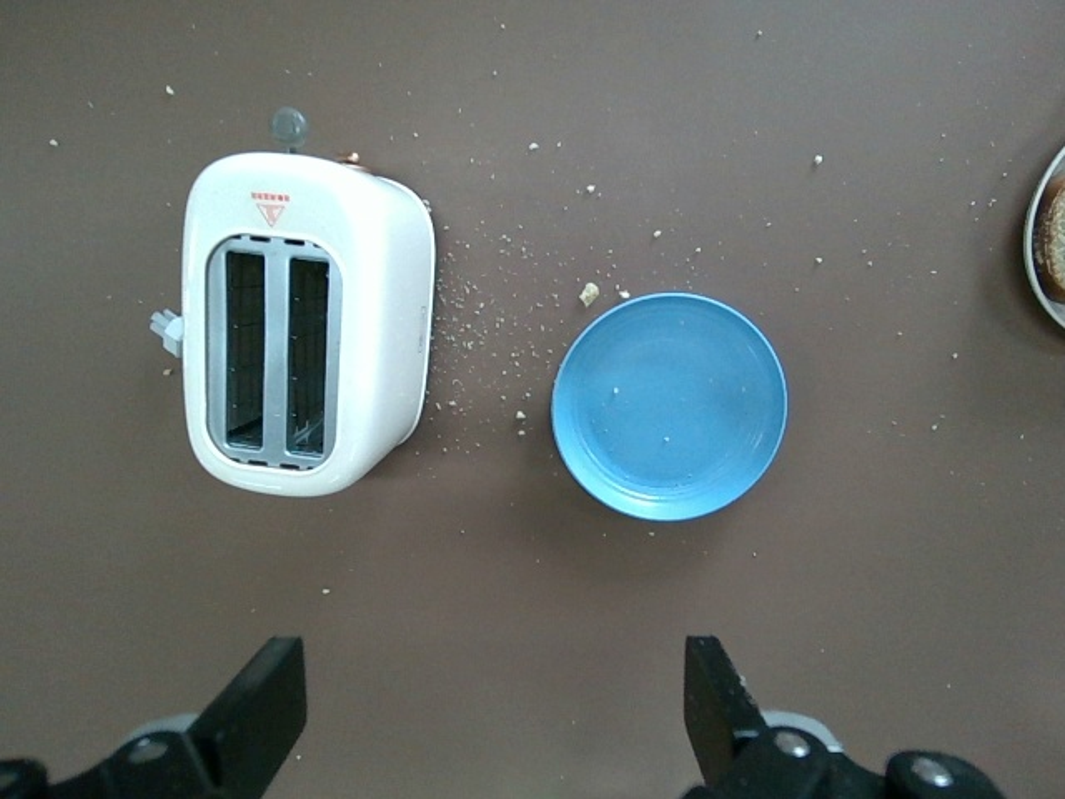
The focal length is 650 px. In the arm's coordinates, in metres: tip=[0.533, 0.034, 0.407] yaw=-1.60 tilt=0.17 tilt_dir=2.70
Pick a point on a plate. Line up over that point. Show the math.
Plate: at (671, 390)
Going straight down, the gripper lands at: (558, 364)
Error right in the image ≈ 0.099 m
Error up in the image ≈ -0.023 m
Image right, in the arm's axes = (cos(yaw), sin(yaw)) = (cos(-1.60), sin(-1.60)) = (-0.029, -1.000)
Image up, in the arm's axes = (-sin(yaw), cos(yaw)) = (1.000, -0.029)
Move = error right × image right + error up × image up = 0.099 × (-0.029, -1.000) + (-0.023) × (1.000, -0.029) = (-0.026, -0.098) m
New position = tip + move = (0.533, 0.034) + (-0.026, -0.098) = (0.507, -0.064) m
Distance to move = √((-0.026)² + (-0.098)²) = 0.101 m
Lined up to begin with (within 0.02 m)? 0.101 ≥ 0.02, so no
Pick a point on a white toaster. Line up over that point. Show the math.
White toaster: at (297, 337)
Going straight down, the gripper lands at: (558, 364)
Error right in the image ≈ -0.162 m
Error up in the image ≈ 0.046 m
Image right, in the arm's axes = (cos(yaw), sin(yaw)) = (cos(-1.60), sin(-1.60)) = (-0.029, -1.000)
Image up, in the arm's axes = (-sin(yaw), cos(yaw)) = (1.000, -0.029)
Move = error right × image right + error up × image up = -0.162 × (-0.029, -1.000) + 0.046 × (1.000, -0.029) = (0.051, 0.161) m
New position = tip + move = (0.533, 0.034) + (0.051, 0.161) = (0.584, 0.195) m
Distance to move = √(0.051² + 0.161²) = 0.169 m
Lined up to begin with (within 0.02 m)? 0.169 ≥ 0.02, so no
